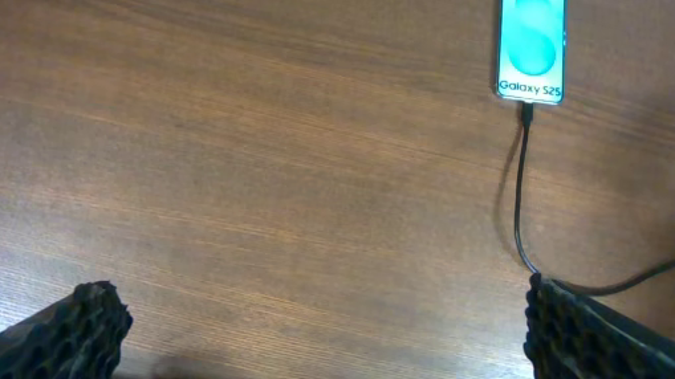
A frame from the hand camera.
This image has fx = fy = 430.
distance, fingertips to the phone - 43.5 centimeters
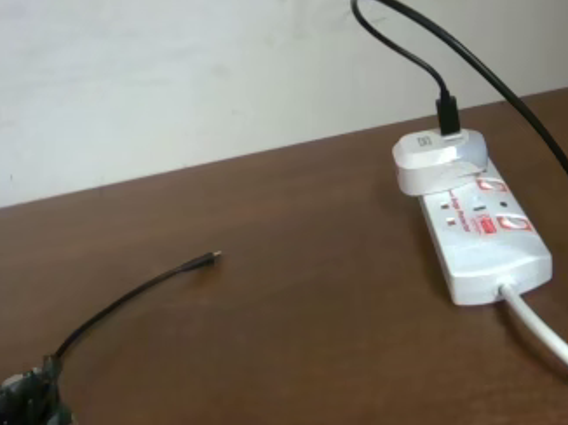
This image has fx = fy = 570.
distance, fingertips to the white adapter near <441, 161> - 33.7 centimeters
